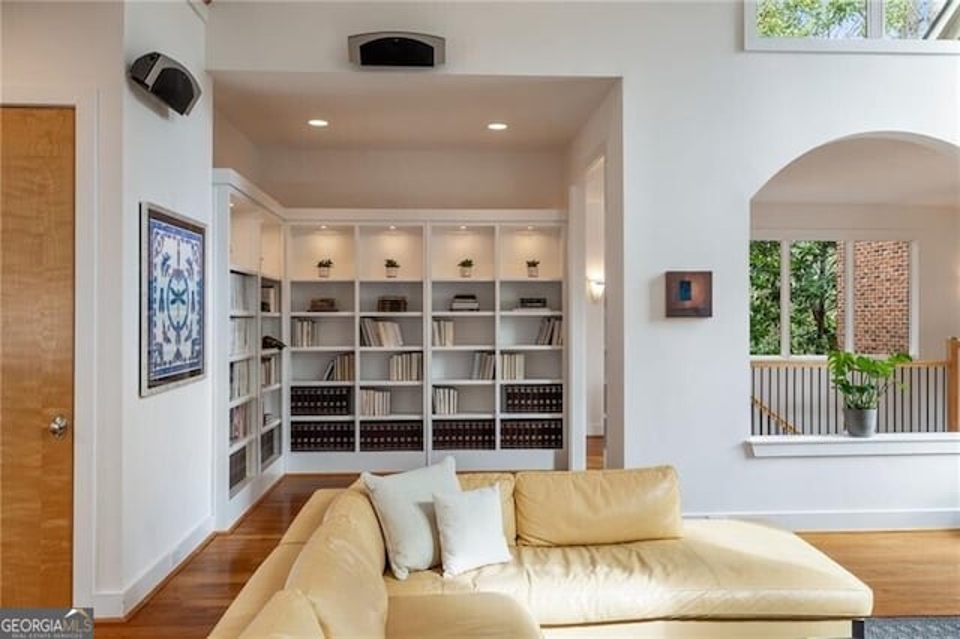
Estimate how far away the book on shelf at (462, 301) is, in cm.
567.6
